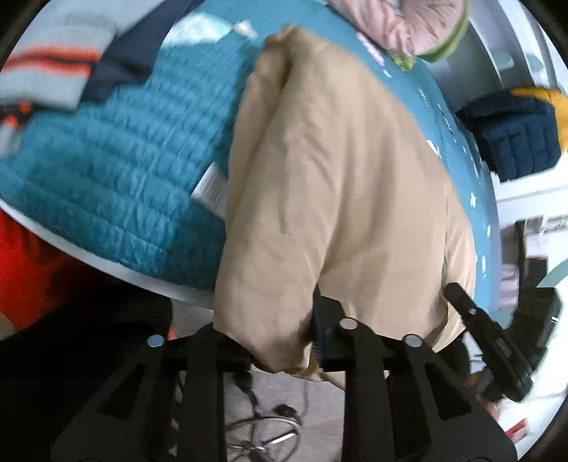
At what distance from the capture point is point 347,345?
0.232 ft

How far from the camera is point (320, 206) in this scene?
10.3 centimetres

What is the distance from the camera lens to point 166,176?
111mm

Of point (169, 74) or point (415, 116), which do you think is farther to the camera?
point (415, 116)

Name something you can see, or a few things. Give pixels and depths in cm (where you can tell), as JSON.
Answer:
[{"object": "large tan garment", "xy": [340, 185]}, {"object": "teal quilt", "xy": [117, 170], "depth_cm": 9.5}, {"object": "cable", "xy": [262, 419]}]

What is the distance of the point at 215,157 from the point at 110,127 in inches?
2.94

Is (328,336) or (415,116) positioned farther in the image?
(415,116)

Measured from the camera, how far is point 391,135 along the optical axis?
143 mm

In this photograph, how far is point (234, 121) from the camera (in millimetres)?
136

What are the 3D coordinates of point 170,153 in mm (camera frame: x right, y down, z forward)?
(-67, -46, 113)

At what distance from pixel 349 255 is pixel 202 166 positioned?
0.347 ft

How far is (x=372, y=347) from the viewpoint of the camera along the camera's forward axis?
0.065 m

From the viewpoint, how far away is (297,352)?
0.087 metres

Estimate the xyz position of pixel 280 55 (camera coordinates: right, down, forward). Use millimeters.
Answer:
(-2, -139, 134)

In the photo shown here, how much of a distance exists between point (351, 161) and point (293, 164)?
4.5 centimetres

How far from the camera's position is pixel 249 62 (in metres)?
0.149

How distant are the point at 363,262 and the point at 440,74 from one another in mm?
1267
